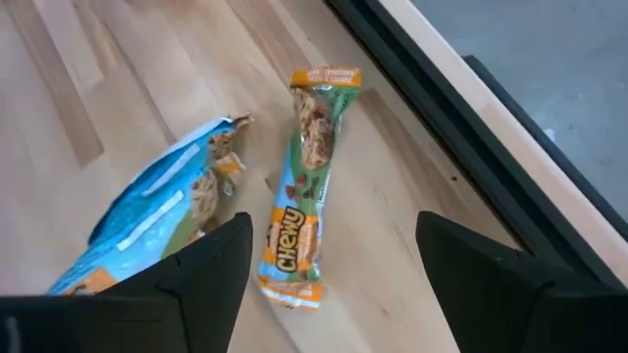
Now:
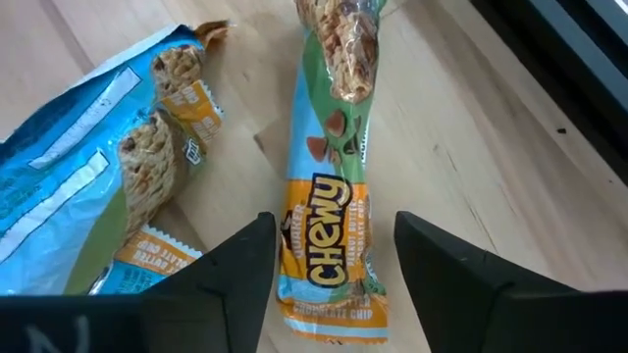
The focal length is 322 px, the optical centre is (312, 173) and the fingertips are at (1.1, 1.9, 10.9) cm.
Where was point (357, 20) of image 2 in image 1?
[321, 123]
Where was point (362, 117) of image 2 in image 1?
[320, 176]
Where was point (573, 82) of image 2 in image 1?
[455, 151]
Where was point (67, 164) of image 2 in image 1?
[164, 195]
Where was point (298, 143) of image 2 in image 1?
[281, 188]
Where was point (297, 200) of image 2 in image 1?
[276, 219]
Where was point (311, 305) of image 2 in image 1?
[277, 282]
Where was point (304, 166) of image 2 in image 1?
[282, 201]
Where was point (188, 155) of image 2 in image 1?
[225, 190]
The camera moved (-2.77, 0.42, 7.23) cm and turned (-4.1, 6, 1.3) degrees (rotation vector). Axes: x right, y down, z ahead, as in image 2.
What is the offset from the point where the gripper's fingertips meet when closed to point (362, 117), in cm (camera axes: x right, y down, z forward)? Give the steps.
Same point in image 1: (320, 176)
Lens distortion: small
Without the rotation = (320, 176) rotated by (4.1, -6, -1.3) degrees = (286, 153)
Disparity in x = 286 - 362 = -76 px
Pixels from centre = 286 - 312 = -26 px
Depth = (focal length * move right - pixels from centre * move ahead) / disparity = (322 * (-2.77) - (-26) * 7.23) / (-76) = (-891.94 - (-187.98)) / (-76) = -703.96 / (-76) = 9.3 cm
Right of the camera = (x - centre x) * depth / focal length = (362 - 312) * 9.3 / 322 = 1.4 cm
Down from the camera = (y - centre y) * depth / focal length = (117 - 173) * 9.3 / 322 = -1.6 cm
Offset = (right, down, depth) - fingertips = (1.4, -1.6, 9.3) - (1.1, 1.9, 10.9) = (0.3, -3.5, -1.6) cm
Would the fingertips close on that exact spot? no
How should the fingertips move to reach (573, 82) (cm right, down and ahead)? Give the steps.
Same point in image 1: (455, 151)
Lens distortion: small
Without the rotation = (455, 151) rotated by (4.1, -6, -1.3) degrees = (416, 126)
Disparity in x = 416 - 573 = -157 px
Pixels from centre = 416 - 312 = 104 px
Depth = (focal length * move right - pixels from centre * move ahead) / disparity = (322 * (-2.77) - 104 * 7.23) / (-157) = (-891.94 - 751.92) / (-157) = -1643.86 / (-157) = 10.5 cm
Right of the camera ≈ 8.7 cm
Down from the camera ≈ -3.0 cm
Offset = (right, down, depth) - fingertips = (8.7, -3.0, 10.5) - (1.1, 1.9, 10.9) = (7.6, -4.9, -0.4) cm
Would the fingertips close on that exact spot? no
